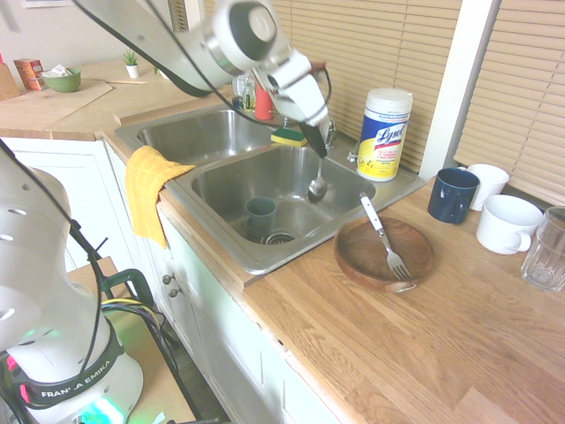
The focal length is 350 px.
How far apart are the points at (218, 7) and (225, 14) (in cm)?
3.6
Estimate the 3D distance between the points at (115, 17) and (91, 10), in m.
0.027
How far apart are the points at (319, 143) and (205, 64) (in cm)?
27.4
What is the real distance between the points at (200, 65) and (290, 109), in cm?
19.1
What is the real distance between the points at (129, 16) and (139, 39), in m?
0.037
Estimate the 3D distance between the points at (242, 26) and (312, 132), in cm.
25.2
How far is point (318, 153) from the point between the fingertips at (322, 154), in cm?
1.8
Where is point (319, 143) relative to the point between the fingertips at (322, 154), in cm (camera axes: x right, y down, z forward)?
-1.0, -1.7, -2.5
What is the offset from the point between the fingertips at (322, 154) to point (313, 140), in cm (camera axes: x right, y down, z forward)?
-2.1, -2.3, -3.3
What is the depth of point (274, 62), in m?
0.587
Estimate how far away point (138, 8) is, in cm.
45.1
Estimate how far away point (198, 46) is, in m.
0.511
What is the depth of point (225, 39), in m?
0.490
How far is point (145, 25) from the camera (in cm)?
46.2
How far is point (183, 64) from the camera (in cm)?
52.5
